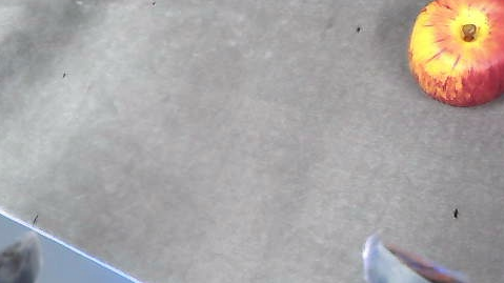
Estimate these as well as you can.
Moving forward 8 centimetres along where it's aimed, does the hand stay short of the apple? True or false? true
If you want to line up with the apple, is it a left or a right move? right
